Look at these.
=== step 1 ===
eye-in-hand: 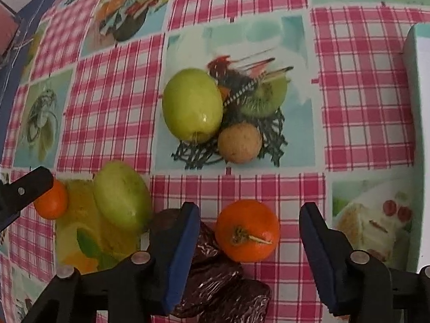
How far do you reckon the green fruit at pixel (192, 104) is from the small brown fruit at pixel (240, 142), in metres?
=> 0.036
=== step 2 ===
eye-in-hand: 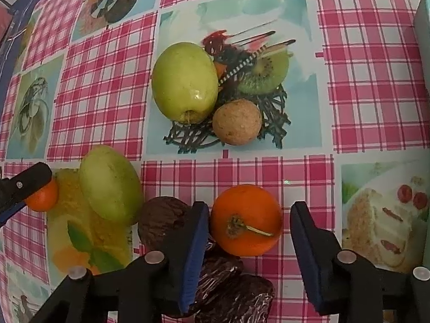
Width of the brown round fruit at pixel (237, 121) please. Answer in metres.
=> 0.027
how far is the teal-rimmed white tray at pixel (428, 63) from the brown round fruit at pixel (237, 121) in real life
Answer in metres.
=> 0.111
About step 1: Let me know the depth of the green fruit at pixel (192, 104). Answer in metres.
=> 0.149
